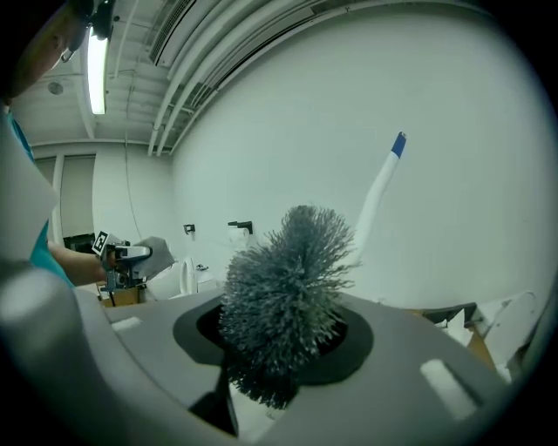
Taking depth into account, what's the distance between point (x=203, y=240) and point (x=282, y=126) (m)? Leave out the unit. 1.45
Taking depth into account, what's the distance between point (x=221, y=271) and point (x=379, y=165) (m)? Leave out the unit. 1.55
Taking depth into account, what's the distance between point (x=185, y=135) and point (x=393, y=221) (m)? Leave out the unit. 2.68
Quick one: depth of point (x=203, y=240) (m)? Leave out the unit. 1.47
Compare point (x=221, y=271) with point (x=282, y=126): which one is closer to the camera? point (x=282, y=126)
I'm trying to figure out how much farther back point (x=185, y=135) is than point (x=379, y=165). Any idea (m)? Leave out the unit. 1.20
